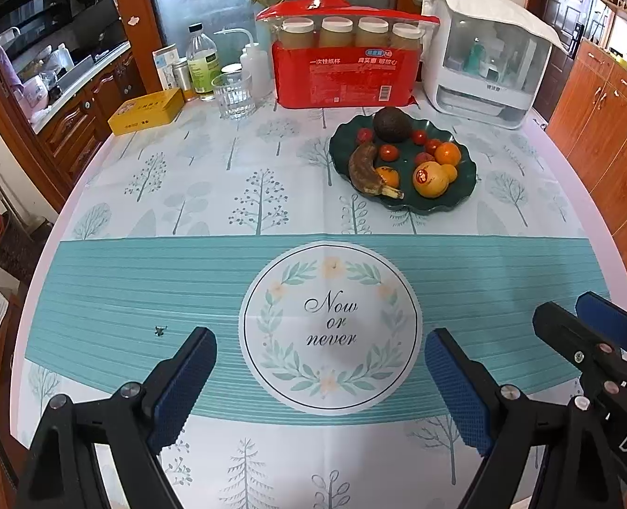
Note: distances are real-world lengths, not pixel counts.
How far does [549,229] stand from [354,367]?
0.404 metres

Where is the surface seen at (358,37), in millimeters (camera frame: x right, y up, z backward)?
(81, 396, -411)

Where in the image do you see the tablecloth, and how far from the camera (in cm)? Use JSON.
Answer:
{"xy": [207, 190], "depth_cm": 42.5}

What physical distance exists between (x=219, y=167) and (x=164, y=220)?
0.131m

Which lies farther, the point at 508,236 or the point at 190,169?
the point at 190,169

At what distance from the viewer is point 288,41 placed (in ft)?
1.311

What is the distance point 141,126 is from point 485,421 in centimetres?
75.4

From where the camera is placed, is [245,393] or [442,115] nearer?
[245,393]

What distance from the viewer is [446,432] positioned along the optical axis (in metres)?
0.238

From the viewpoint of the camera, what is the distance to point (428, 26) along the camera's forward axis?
38.9cm

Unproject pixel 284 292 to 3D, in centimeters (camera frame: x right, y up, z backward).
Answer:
(-3.3, -4.4, -33.2)

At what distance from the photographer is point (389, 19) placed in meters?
0.383

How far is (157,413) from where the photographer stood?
2.58 inches

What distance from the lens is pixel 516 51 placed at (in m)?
0.367

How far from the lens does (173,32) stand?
51.6 cm

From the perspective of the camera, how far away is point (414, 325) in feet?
0.999

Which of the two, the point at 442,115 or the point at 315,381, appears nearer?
the point at 315,381

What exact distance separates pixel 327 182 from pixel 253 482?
0.404 m
